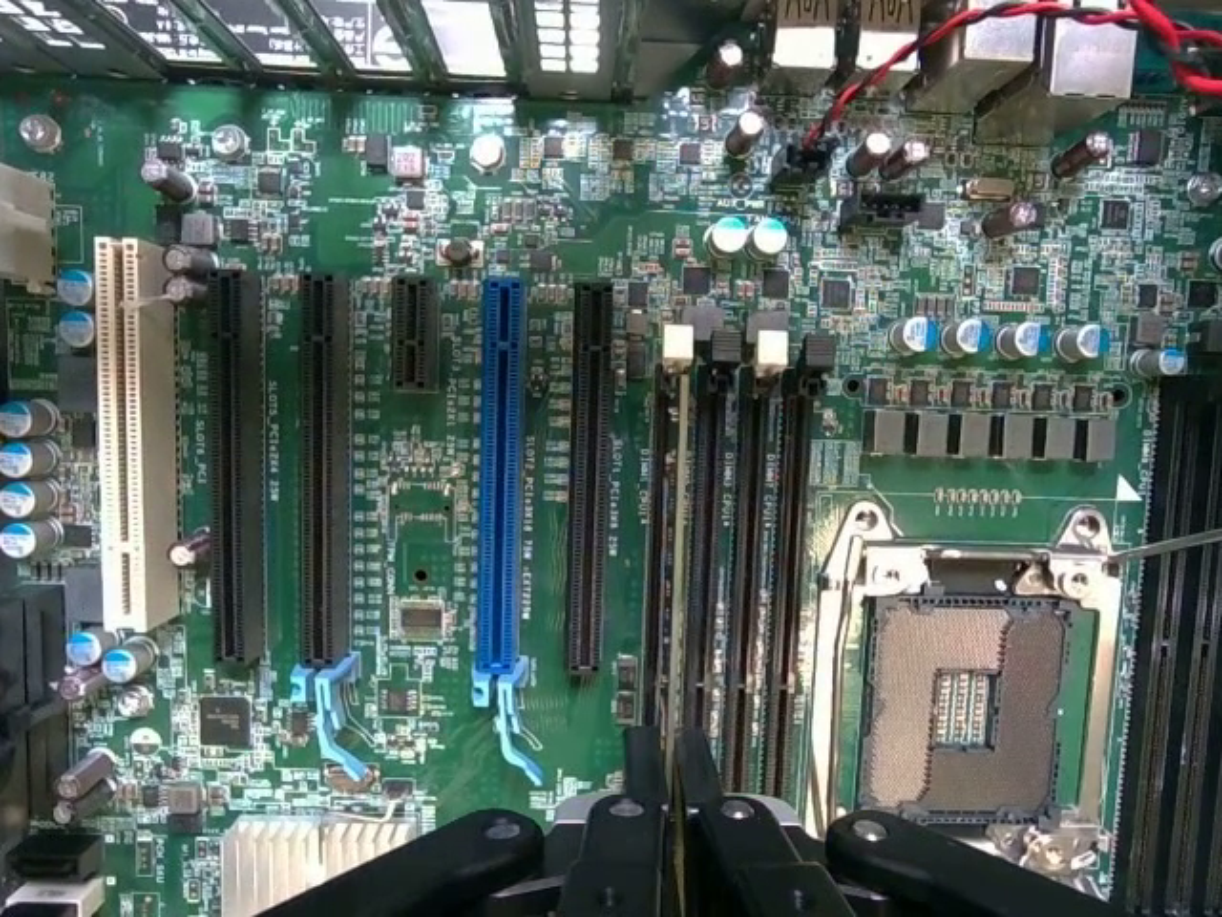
The segment joining the bare processor socket at (976, 705) and the motherboard at (442, 478) has a length of 14.6 centimeters.
The bare processor socket measures 4.9 centimeters across.
